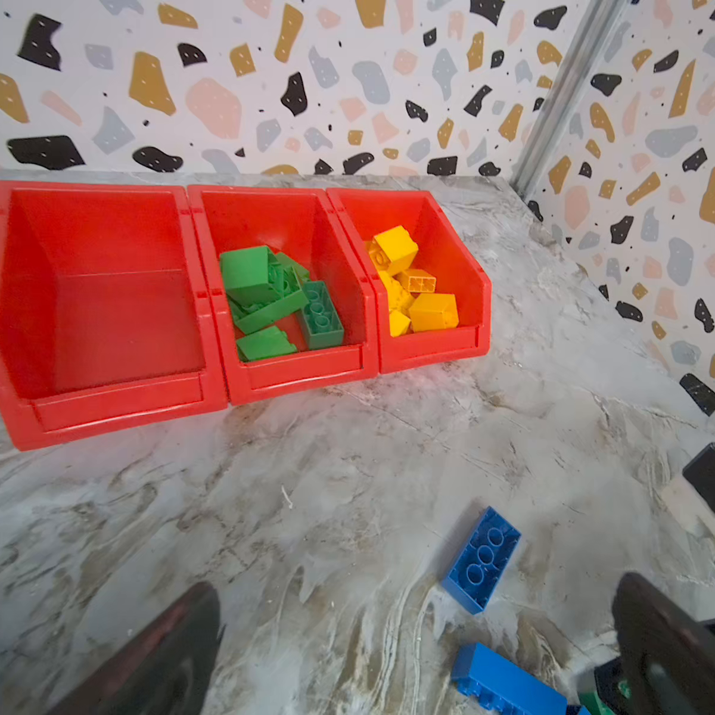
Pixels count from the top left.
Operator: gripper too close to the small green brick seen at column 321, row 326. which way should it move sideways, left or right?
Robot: Right
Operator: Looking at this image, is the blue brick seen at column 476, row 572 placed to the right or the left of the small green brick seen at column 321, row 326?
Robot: Right
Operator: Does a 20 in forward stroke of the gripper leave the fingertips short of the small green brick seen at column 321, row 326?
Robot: Nope
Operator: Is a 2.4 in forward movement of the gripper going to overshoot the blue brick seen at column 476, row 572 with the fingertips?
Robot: Nope
